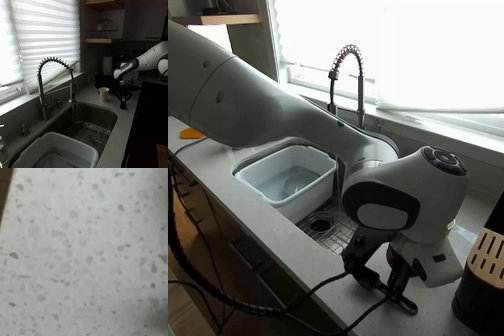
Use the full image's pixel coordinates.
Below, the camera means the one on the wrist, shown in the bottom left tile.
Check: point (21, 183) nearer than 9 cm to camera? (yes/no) No.
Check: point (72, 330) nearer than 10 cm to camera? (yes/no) No.
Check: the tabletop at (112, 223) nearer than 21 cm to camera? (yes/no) Yes.
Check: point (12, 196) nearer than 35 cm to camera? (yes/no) Yes.
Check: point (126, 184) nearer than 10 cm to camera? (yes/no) No.
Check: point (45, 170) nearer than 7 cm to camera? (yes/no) No.
